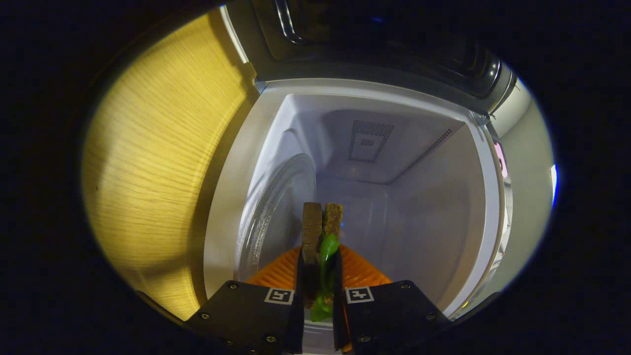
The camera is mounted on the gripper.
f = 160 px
Estimate the true distance between the surface at 306,111 and the green leaf at pixel 327,256. (in metres) Roughly is fine. Number only. 0.15
How far does the green leaf at pixel 327,256 lie from the point of view of this shot, in metres? Roughly is fine. Number only. 0.12
Camera-to-surface at 304,86 range, in metres? Roughly is fine. Number only. 0.12
am i right that the surface at 381,208 is further from camera than the surface at 237,164
(Y/N) Y
does the surface at 338,273 sit further than 0.04m away from the lens
(Y/N) Y
distance the surface at 304,86 and the surface at 237,164
(in metres) Roughly is fine. Number only. 0.10
